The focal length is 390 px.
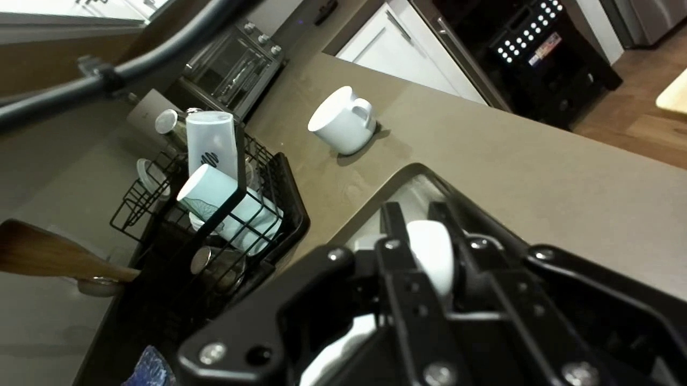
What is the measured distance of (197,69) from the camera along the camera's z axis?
149.9 centimetres

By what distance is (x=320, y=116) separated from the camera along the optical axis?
1.968 ft

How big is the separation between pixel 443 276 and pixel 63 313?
2.248ft

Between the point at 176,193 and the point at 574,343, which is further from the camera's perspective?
the point at 176,193

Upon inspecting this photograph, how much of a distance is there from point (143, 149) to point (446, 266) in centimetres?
126.1

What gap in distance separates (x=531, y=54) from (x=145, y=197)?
4.609 feet

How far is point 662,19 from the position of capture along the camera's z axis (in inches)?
59.64

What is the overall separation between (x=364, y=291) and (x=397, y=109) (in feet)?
1.68

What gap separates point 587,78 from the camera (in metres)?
1.57

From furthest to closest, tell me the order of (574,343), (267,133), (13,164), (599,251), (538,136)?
(267,133)
(13,164)
(538,136)
(599,251)
(574,343)

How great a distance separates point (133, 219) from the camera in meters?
0.73

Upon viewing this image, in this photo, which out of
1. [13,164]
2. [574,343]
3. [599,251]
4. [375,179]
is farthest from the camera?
[13,164]

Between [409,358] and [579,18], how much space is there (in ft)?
5.93

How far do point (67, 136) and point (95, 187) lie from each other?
0.608 ft

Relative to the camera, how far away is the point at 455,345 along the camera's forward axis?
77mm

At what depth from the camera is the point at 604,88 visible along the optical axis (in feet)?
5.26

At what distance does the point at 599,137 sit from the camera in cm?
148.2

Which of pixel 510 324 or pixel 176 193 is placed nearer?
pixel 510 324

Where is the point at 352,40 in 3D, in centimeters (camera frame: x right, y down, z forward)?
(2.2, -51.7, 132.4)

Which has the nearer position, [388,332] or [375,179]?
[388,332]

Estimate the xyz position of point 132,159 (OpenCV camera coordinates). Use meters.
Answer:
(-0.599, -0.097, 1.106)

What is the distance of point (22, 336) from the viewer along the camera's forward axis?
21.19 inches

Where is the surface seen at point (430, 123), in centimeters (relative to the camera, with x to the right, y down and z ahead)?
(10.8, -9.0, 50.3)
